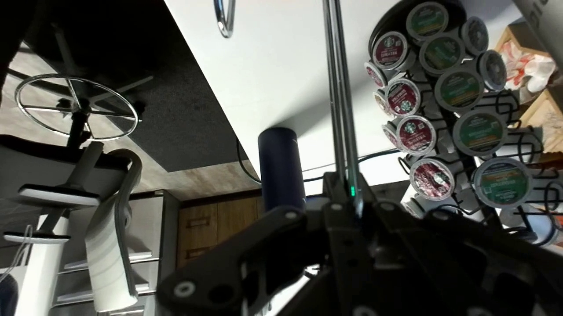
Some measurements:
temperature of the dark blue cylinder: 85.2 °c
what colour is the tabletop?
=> white
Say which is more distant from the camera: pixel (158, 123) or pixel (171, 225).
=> pixel (171, 225)
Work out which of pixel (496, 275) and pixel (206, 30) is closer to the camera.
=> pixel (496, 275)
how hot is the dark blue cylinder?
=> the dark blue cylinder is at 85.2 °c.
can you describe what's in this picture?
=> a tilted view from a gripper over a white table with a dark blue cylinder and a rack of coffee pods, with a chair and dark mat off to the left.
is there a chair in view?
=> yes, part of a chair is visible on the left side.
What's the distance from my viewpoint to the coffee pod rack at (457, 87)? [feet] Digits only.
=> 1.2
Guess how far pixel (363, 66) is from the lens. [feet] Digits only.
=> 1.9
